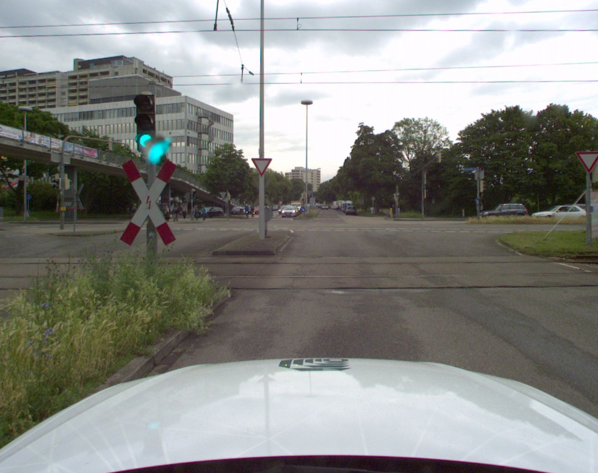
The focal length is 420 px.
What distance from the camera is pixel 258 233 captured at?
68.1 ft

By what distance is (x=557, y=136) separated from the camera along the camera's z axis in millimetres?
49566

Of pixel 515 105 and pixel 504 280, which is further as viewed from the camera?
pixel 515 105

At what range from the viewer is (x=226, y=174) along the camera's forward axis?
50217mm

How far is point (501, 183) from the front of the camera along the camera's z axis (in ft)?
192

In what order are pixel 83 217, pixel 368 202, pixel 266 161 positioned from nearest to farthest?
1. pixel 266 161
2. pixel 83 217
3. pixel 368 202

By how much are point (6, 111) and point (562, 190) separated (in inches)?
2556

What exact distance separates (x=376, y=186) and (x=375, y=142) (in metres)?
6.99

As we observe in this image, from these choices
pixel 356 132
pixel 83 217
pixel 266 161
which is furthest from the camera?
pixel 356 132

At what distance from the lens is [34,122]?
5312cm

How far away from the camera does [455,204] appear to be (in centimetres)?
5842

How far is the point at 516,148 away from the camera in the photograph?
4993 cm

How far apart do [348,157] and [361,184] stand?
497 centimetres

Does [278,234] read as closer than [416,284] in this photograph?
No

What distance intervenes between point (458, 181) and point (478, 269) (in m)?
45.8

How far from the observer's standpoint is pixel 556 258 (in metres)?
12.2

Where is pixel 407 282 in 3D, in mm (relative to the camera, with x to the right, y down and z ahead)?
(2208, 886, 8606)

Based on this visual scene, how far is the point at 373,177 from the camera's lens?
62852 mm

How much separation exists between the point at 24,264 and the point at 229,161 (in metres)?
41.2

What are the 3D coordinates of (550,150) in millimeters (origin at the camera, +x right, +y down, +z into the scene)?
(29934, -10001, 48815)

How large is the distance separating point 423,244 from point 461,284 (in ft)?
24.5

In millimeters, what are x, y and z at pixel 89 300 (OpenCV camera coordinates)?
(-2277, 676, 4786)
